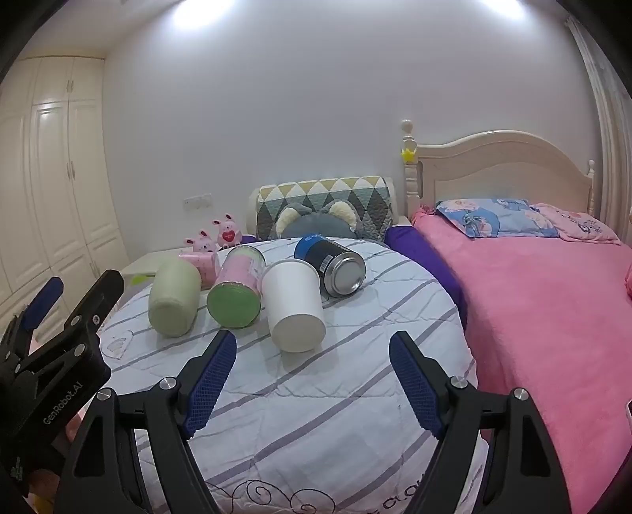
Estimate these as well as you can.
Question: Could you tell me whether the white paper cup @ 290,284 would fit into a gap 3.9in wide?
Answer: yes

